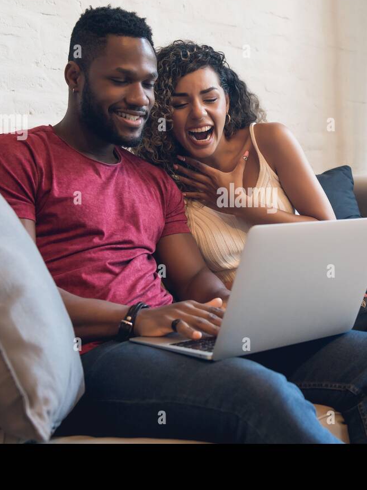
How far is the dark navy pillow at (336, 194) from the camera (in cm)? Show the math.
Edges: (333, 168), (343, 219)
True span ≈ 17.0 cm
Span in the image = √((343 - 333)² + (219 - 168)²) = 52 px
Focal length ≈ 670 px
Depth = focal length · true span / span in the image = 670 · 17.0 / 52 = 219.0 cm
